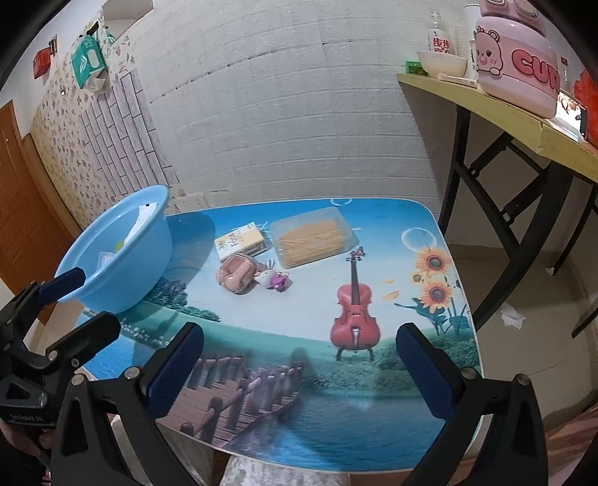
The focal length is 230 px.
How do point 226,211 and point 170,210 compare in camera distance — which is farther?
point 170,210

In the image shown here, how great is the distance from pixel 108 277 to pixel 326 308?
248 mm

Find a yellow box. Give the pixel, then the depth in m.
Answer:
[241, 240], 0.288 m

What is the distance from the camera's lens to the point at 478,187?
0.392 m

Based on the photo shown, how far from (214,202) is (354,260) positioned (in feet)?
2.777

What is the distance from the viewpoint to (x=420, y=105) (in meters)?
0.499

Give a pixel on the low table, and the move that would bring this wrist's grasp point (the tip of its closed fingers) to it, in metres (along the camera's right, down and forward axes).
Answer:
[392,239], offset (0.119, -0.059, 0.149)

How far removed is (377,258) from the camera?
0.258m

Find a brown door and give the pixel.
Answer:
(18, 209)

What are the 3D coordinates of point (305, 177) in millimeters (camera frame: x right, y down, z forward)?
(21, -284, 778)

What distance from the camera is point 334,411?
150 millimetres

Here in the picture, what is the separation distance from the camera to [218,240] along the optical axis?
0.300 m

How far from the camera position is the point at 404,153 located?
0.630m

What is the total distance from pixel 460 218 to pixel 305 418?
90.5cm

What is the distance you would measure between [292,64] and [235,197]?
573mm

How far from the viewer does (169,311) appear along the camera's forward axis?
0.815 ft

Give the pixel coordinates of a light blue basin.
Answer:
(149, 254)

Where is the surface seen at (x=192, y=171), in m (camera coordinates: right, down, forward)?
(-0.453, -0.360, 0.839)

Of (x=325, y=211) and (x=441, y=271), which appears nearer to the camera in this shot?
(x=441, y=271)

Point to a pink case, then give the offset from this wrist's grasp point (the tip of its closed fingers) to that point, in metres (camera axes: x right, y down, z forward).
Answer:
(236, 276), offset (-0.070, -0.016, 0.111)

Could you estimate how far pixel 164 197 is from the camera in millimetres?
267

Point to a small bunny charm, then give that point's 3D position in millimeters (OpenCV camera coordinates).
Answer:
(274, 279), at (-27, 24, 241)

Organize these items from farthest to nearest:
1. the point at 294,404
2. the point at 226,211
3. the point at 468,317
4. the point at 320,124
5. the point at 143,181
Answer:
the point at 143,181
the point at 320,124
the point at 226,211
the point at 468,317
the point at 294,404
